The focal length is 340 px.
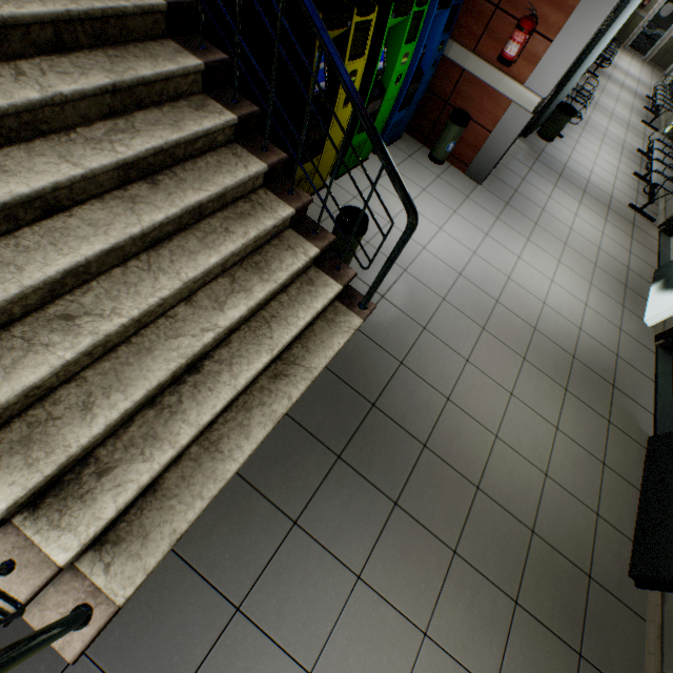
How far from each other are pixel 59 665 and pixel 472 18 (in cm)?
636

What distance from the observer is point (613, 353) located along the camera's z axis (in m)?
3.88

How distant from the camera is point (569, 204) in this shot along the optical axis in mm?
5504

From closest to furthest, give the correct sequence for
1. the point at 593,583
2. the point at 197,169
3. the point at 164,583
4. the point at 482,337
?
the point at 164,583 < the point at 197,169 < the point at 593,583 < the point at 482,337

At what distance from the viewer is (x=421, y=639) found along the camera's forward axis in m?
1.99

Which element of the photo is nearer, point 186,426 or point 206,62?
point 186,426

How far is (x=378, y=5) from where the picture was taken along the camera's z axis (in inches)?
107

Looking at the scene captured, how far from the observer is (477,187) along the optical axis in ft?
16.0

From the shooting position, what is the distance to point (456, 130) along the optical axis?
447 cm

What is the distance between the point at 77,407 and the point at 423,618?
2.28 m

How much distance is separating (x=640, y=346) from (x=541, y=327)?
151 centimetres

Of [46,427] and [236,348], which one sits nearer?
[46,427]

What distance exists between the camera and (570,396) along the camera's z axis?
334cm

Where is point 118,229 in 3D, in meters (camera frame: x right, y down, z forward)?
(-1.13, -0.55, 1.75)

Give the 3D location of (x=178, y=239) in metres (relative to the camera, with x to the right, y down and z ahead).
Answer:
(-0.96, -0.59, 2.04)

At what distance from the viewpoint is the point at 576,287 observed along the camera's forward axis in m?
4.34

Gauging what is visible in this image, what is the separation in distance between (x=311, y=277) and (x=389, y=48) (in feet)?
8.03

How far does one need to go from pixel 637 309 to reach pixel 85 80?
6.08 metres

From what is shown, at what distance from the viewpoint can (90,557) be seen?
162 centimetres

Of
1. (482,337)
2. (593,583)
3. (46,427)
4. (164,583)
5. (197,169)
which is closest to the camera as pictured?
(46,427)

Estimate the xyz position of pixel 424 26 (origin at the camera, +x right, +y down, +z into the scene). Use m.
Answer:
(0.89, -3.13, 3.40)

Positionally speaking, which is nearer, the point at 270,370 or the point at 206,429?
the point at 206,429

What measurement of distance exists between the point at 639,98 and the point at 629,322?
11890 mm
